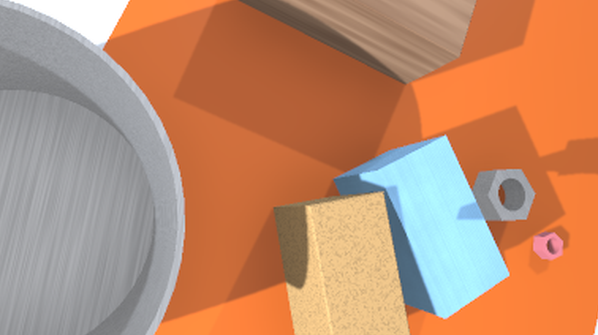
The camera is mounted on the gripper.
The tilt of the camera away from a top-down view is 19°.
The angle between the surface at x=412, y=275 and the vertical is 0°.
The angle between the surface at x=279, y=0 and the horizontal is 90°.
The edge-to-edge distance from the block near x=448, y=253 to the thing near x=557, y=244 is 71 mm.
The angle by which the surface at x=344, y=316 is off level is 0°.
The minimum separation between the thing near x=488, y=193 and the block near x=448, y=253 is 38 mm.
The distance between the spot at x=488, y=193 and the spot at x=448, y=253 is 78 mm.
